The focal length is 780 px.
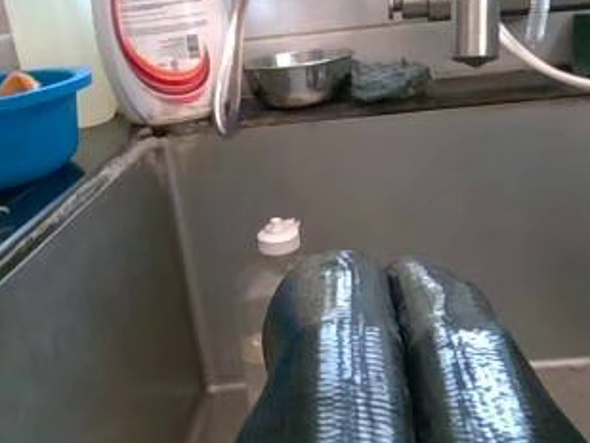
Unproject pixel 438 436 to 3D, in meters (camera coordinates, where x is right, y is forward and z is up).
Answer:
(0.012, 0.063, -0.018)

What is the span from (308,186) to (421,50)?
138 mm

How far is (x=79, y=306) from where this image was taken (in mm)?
411

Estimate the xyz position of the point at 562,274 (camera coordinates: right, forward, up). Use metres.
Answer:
(0.210, 0.582, -0.041)

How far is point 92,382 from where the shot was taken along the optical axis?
418mm

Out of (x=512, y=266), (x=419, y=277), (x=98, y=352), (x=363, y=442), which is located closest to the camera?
(x=363, y=442)

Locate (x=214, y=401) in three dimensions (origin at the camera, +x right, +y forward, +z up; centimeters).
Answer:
(-6.4, 61.8, -14.8)

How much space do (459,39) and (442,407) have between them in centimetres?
33.0

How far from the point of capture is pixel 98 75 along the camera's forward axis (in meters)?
0.583

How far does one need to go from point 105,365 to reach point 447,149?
0.945 feet

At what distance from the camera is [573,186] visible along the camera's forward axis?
55.8cm

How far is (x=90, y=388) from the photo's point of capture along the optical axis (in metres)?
0.414

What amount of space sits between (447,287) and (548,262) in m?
0.527

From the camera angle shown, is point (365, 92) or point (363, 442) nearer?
point (363, 442)

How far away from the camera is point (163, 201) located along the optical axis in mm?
573

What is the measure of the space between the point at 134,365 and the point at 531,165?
1.039 ft

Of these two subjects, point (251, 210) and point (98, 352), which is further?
point (251, 210)

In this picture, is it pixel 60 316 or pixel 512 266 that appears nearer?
pixel 60 316

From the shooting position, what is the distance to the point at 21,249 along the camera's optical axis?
1.197ft

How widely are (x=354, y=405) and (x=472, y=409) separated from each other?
0.010 metres

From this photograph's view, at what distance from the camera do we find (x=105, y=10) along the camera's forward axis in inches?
21.72

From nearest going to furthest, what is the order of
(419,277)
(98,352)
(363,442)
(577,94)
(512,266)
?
(363,442) → (419,277) → (98,352) → (577,94) → (512,266)

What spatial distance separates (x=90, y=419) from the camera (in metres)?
0.410
